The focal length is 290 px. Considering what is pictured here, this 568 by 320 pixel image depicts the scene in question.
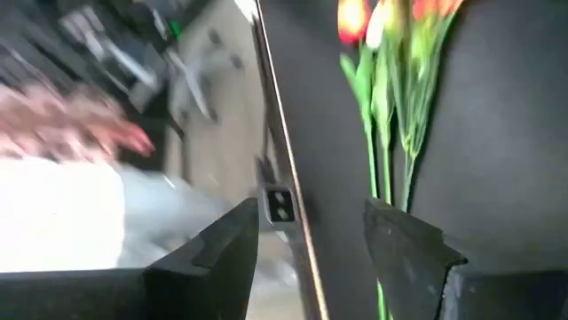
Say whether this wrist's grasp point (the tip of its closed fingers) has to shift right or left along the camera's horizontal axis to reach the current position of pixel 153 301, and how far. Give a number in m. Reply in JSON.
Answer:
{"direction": "left", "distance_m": 0.027}

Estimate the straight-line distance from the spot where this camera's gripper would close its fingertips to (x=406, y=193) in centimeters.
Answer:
17.3

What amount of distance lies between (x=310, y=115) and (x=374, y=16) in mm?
122

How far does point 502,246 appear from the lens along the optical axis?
20.6 centimetres

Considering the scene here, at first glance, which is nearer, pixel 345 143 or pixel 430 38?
pixel 430 38

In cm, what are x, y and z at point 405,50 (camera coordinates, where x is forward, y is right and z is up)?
(25.9, 10.4, 9.9)

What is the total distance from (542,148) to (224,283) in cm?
24.1

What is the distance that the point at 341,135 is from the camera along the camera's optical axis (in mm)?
309

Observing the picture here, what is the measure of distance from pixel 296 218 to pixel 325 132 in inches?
3.92

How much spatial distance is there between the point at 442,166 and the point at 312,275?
0.166 meters

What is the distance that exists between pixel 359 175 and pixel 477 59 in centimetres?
14.1

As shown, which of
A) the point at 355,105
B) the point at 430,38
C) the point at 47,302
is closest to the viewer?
the point at 47,302

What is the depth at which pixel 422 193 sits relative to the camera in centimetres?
24.6

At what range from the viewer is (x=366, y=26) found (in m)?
0.295

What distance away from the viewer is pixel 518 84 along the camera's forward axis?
0.217m

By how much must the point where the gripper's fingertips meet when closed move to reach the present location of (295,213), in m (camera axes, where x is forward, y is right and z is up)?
(0.207, -0.004, -0.041)

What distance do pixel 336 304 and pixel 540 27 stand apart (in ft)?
0.940

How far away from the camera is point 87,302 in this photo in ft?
0.112

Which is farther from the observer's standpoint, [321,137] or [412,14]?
[321,137]

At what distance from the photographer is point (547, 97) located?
205 mm

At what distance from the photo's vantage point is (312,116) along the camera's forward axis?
339 mm

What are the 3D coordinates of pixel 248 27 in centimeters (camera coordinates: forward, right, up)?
(45.2, -6.6, 21.0)

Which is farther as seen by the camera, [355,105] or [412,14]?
[355,105]

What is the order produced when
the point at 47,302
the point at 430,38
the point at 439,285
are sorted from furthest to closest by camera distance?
1. the point at 430,38
2. the point at 439,285
3. the point at 47,302

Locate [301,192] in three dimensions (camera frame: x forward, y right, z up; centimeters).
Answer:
(32.9, 1.3, -3.7)

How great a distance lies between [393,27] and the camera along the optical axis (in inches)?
10.30

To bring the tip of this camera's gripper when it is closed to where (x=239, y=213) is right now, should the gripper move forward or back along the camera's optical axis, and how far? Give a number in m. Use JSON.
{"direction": "back", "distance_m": 0.022}
